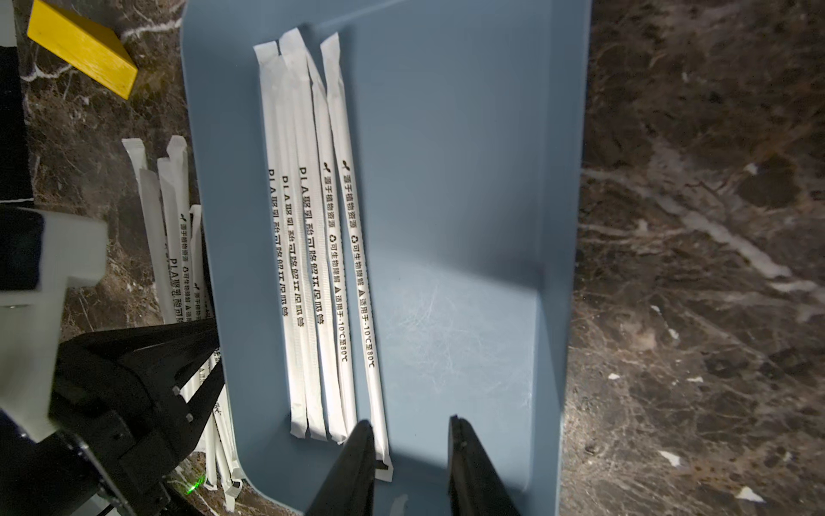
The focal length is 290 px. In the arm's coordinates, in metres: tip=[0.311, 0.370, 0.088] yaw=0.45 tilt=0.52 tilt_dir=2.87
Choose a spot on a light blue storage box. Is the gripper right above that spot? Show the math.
Light blue storage box: pixel (465, 76)
Spot straight below the gripper: (460, 348)
Error right in the image ≈ 0.000 m
Error up in the image ≈ 0.127 m
Image right, in the arm's axes = (cos(yaw), sin(yaw)) = (cos(0.45), sin(0.45)) = (0.900, 0.435)
Image up, in the arm's axes = (-sin(yaw), cos(yaw)) = (-0.435, 0.900)
Move = error right · image right + error up · image up = 0.000 · (0.900, 0.435) + 0.127 · (-0.435, 0.900) = (-0.055, 0.114) m
Goal = tip + move = (0.311, 0.370) + (-0.055, 0.114) = (0.256, 0.484) m
Length of the move = √((-0.055)² + 0.114²) = 0.127 m
Lined up (within 0.02 m)? 0.127 ≥ 0.02, so no
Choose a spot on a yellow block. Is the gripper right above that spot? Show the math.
Yellow block: pixel (81, 41)
Spot straight below the gripper: (460, 348)
Error right in the image ≈ -0.280 m
Error up in the image ≈ 0.186 m
Image right, in the arm's axes = (cos(yaw), sin(yaw)) = (cos(0.45), sin(0.45)) = (0.900, 0.435)
Image up, in the arm's axes = (-sin(yaw), cos(yaw)) = (-0.435, 0.900)
Move = error right · image right + error up · image up = -0.280 · (0.900, 0.435) + 0.186 · (-0.435, 0.900) = (-0.333, 0.046) m
Goal = tip + move = (0.311, 0.370) + (-0.333, 0.046) = (-0.022, 0.416) m
Length of the move = √((-0.333)² + 0.046²) = 0.336 m
Lined up (within 0.02 m)? 0.336 ≥ 0.02, so no
